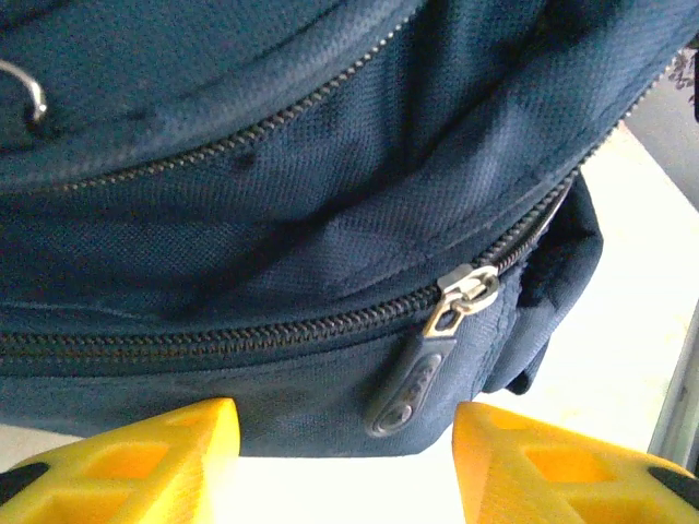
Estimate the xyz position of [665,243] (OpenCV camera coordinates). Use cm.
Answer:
(31.4, -2.1, 41.2)

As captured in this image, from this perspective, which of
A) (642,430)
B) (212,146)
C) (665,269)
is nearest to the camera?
(212,146)

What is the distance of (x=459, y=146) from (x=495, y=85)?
0.042 ft

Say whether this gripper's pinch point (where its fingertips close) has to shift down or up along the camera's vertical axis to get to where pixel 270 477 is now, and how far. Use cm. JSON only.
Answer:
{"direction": "down", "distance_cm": 5.8}

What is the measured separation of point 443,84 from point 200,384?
2.87 inches

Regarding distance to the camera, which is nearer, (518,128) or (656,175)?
(518,128)

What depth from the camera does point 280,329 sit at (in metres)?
0.08

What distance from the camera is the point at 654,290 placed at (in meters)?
0.37

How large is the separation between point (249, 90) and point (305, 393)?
0.06 meters

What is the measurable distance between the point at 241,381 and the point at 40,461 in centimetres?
3.4

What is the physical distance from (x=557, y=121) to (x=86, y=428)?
0.370ft

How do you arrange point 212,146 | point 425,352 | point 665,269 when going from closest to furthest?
point 212,146, point 425,352, point 665,269

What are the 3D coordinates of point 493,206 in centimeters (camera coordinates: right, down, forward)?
(2.8, -1.1, 8.1)

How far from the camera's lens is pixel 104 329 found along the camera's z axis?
0.08 m

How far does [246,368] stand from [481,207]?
5.5 cm

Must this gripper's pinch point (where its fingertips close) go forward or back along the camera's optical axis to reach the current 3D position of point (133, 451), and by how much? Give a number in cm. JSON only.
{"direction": "back", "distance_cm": 2.2}

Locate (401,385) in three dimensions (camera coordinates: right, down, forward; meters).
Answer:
(0.013, 0.026, 0.094)

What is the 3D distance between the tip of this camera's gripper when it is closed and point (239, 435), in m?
0.03

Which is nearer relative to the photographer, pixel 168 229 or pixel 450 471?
pixel 168 229

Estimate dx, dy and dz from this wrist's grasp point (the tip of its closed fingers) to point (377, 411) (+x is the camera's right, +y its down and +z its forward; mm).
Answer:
(7, -1, 4)

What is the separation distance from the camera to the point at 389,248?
8.4 centimetres

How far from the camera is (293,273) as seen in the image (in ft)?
0.27

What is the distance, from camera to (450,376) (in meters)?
0.10

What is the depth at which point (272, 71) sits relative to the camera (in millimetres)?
62

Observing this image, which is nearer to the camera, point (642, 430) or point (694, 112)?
point (642, 430)

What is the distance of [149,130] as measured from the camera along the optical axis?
6.2 cm

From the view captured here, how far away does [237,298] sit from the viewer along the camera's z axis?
84 millimetres
